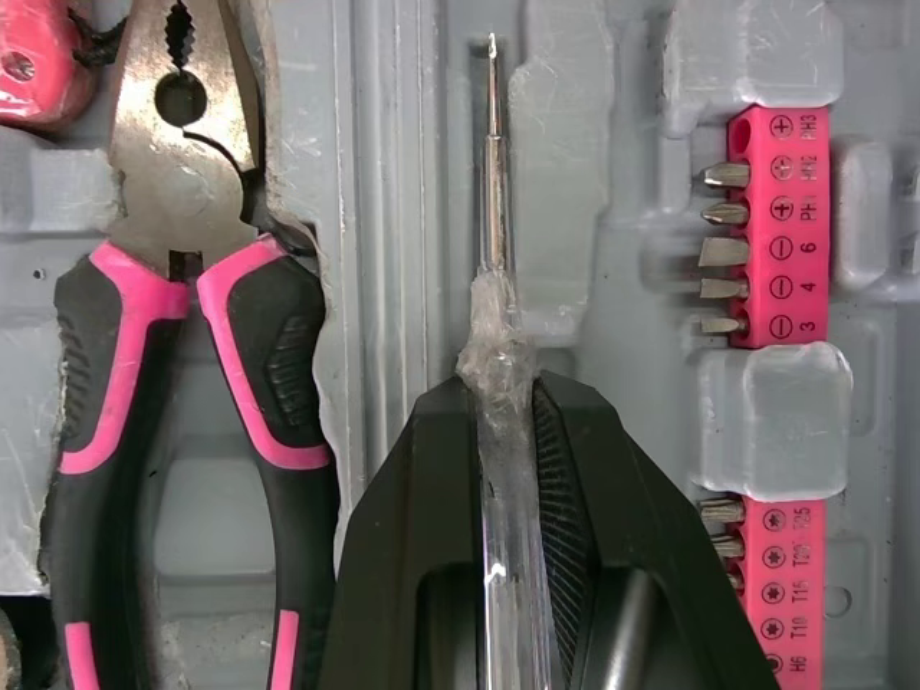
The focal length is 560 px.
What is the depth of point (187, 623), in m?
0.12
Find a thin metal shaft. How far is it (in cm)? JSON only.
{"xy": [496, 237], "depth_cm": 10.9}
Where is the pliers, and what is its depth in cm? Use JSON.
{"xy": [183, 154], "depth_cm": 10.4}
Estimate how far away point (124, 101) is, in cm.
10.2
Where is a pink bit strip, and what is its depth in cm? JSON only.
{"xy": [216, 283], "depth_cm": 10.3}
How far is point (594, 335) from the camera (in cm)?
11.8
